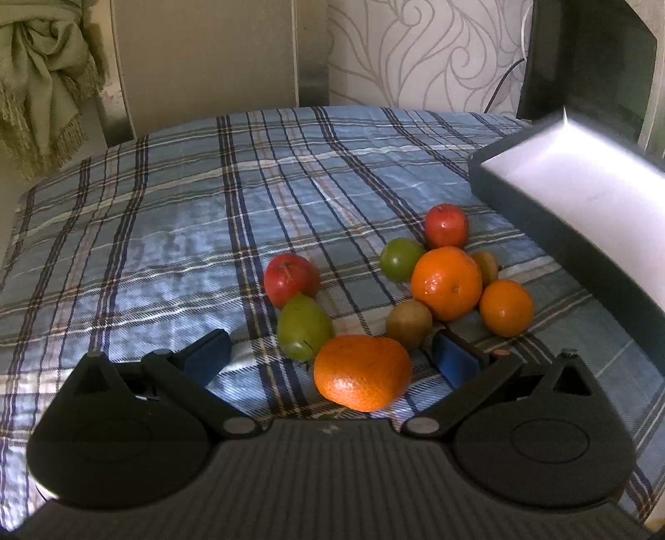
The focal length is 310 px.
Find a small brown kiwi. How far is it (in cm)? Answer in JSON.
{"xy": [410, 319], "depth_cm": 14.3}
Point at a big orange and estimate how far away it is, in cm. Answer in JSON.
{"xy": [447, 280], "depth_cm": 14.6}
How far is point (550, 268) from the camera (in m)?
0.189
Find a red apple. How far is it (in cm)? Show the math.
Pixel: (291, 274)
Endpoints: (264, 287), (316, 269)
Size in pixels = √((316 − 264)² + (287 − 269)²) = 55 px
Physical size ≈ 2.9 cm
Distance from the camera = focal length × physical size / size in pixels = 310 × 2.9 / 55 = 16.3 cm
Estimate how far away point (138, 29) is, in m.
0.301
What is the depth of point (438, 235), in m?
0.192
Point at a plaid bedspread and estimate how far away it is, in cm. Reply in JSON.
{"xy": [146, 248], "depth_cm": 21.1}
